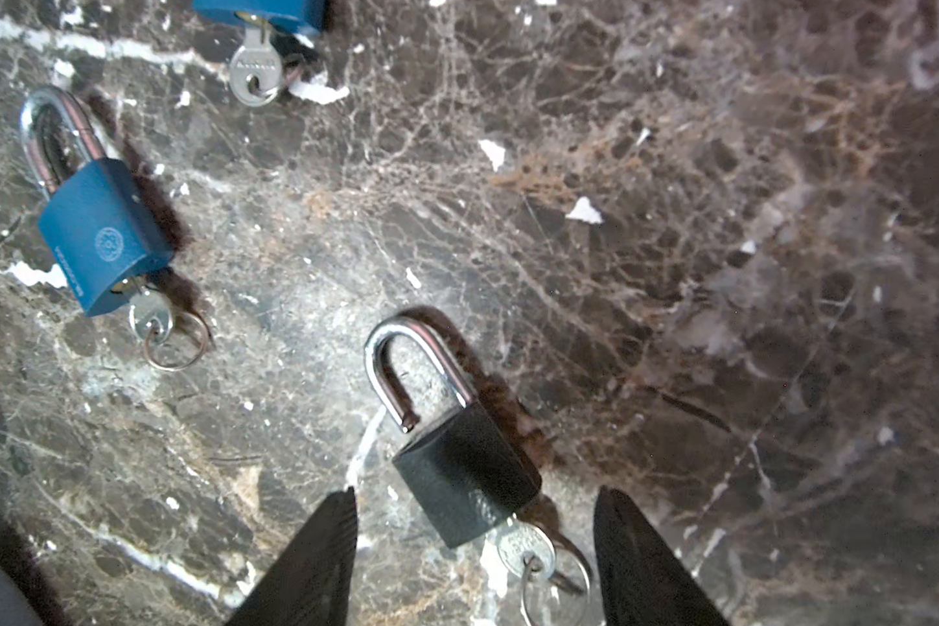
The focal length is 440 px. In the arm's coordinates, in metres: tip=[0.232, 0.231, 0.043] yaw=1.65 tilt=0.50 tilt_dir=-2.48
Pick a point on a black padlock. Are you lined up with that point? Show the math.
Black padlock: pixel (461, 483)
Going straight down, the gripper lands at: (488, 469)
Error right in the picture ~ -0.007 m
Error up in the picture ~ -0.004 m
Picture right, in the arm's axes = (cos(yaw), sin(yaw)) = (cos(1.65), sin(1.65)) = (-0.079, 0.997)
Picture up, in the arm's axes = (-sin(yaw), cos(yaw)) = (-0.997, -0.079)
Move = error right * picture right + error up * picture up = -0.007 * (-0.079, 0.997) + (-0.004) * (-0.997, -0.079) = (0.005, -0.007) m
Goal = tip + move = (0.232, 0.231) + (0.005, -0.007) = (0.237, 0.224) m
Length of the move = sqrt(0.005**2 + (-0.007)**2) = 0.009 m
Lined up (within 0.02 m)? 0.009 < 0.02, so yes
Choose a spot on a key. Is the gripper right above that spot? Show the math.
Key: pixel (521, 547)
Going straight down, the gripper lands at: (488, 469)
Error right in the picture ~ 0.006 m
Error up in the picture ~ -0.028 m
Picture right, in the arm's axes = (cos(yaw), sin(yaw)) = (cos(1.65), sin(1.65)) = (-0.079, 0.997)
Picture up, in the arm's axes = (-sin(yaw), cos(yaw)) = (-0.997, -0.079)
Move = error right * picture right + error up * picture up = 0.006 * (-0.079, 0.997) + (-0.028) * (-0.997, -0.079) = (0.027, 0.008) m
Goal = tip + move = (0.232, 0.231) + (0.027, 0.008) = (0.259, 0.239) m
Length of the move = sqrt(0.027**2 + 0.008**2) = 0.028 m
Lined up (within 0.02 m)? 0.028 >= 0.02, so no
